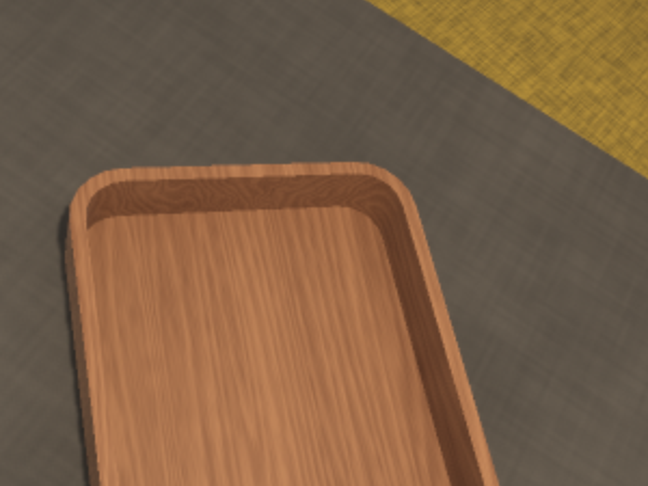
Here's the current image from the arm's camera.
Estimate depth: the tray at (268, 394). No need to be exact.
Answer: It's about 0.39m away.
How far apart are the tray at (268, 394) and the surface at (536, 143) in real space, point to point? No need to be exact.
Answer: Best guess: 0.20m.
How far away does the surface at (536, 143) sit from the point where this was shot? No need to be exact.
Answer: 0.50m, roughly.
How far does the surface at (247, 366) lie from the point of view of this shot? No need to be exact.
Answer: That's 0.39m.
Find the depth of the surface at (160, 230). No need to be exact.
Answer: Estimated at 0.41m.
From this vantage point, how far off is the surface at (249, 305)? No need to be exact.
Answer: It's roughly 0.40m from the lens.
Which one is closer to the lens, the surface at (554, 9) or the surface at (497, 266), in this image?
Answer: The surface at (497, 266) is closest.
